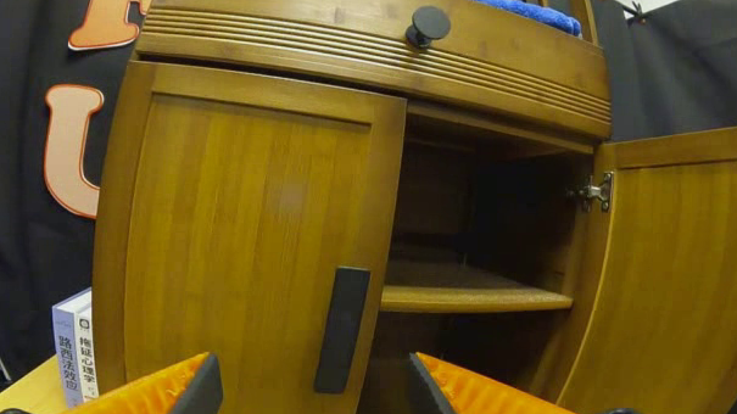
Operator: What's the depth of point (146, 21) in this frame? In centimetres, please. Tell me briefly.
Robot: From the viewpoint of this photo, point (146, 21) is 29.6 cm away.
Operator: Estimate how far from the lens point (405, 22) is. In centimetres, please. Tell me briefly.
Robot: Along the camera's viewing axis, point (405, 22) is 36.2 cm out.
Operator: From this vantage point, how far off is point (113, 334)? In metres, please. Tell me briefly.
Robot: In camera coordinates, point (113, 334) has a depth of 0.305 m.
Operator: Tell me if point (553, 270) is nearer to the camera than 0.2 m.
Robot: no
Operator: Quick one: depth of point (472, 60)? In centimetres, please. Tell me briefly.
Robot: Point (472, 60) is at a depth of 37.9 cm.
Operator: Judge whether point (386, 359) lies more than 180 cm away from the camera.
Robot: no
